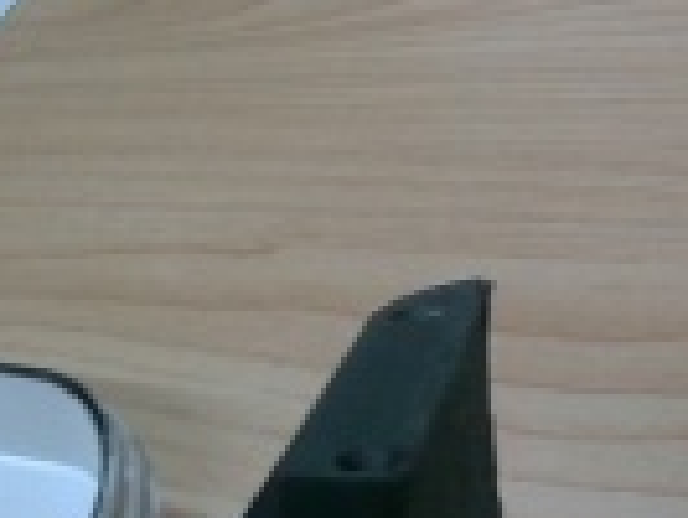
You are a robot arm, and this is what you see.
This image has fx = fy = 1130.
**Say whether the spot at (447, 473) sits closer to the lens than the spot at (75, 328) does. Answer yes or no.**
yes

**What's the as-the-crow-flies distance from the spot at (385, 121) to the spot at (447, 473)? Use a full sentence.**
The direct distance between the spot at (385, 121) and the spot at (447, 473) works out to 19.4 centimeters.

**Could you estimate how far the spot at (385, 121) is from the camera? Use a full sentence.**
In camera coordinates, the spot at (385, 121) has a depth of 27.1 centimeters.

**Is the spot at (349, 95) farther from the camera than the spot at (333, 256), or is it the other way around? Use a full sentence.**
Seen from the camera, of the spot at (349, 95) and the spot at (333, 256) the further one is the spot at (349, 95).

**From the viewpoint of this shot, is the spot at (675, 323) under 40 centimeters away? Answer yes or no.**
yes

**Tell me the distance from the viewpoint to the spot at (649, 339). Use a full sentence.**
The scene depth at the spot at (649, 339) is 19.7 centimeters.

